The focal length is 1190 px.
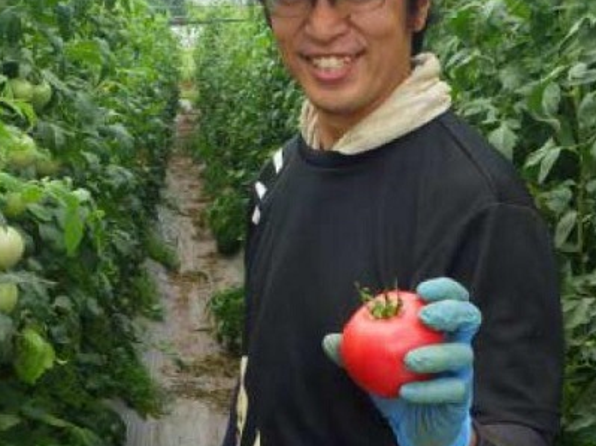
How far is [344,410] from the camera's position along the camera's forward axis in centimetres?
157

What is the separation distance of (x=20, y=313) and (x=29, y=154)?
0.31m

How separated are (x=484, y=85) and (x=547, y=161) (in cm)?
79

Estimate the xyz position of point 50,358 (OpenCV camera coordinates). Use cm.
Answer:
(-45, 24, 214)

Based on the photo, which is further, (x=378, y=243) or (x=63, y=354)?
(x=63, y=354)

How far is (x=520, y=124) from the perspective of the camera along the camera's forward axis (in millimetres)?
2377

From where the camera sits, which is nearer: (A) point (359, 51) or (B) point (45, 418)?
(A) point (359, 51)

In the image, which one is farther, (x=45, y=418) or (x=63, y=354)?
(x=63, y=354)

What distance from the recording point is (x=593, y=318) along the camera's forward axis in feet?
6.27

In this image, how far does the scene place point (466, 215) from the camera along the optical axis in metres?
1.45

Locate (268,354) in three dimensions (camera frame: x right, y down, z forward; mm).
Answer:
(-42, 185, 1671)

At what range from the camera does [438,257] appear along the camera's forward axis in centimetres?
146

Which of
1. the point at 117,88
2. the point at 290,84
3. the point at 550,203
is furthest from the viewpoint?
the point at 290,84

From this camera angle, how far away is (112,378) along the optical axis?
415cm

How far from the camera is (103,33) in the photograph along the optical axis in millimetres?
4012

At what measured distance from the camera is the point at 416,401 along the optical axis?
3.86 ft

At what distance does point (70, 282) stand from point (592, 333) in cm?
151

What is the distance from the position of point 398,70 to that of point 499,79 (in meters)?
1.05

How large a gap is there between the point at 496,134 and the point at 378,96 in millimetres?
706

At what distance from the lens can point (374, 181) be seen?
1582 mm

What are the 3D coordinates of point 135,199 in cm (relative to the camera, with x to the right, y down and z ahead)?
(-74, -11, 545)

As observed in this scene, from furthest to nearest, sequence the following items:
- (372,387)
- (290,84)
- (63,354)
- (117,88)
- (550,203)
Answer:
1. (290,84)
2. (117,88)
3. (63,354)
4. (550,203)
5. (372,387)

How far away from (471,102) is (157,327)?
373 centimetres
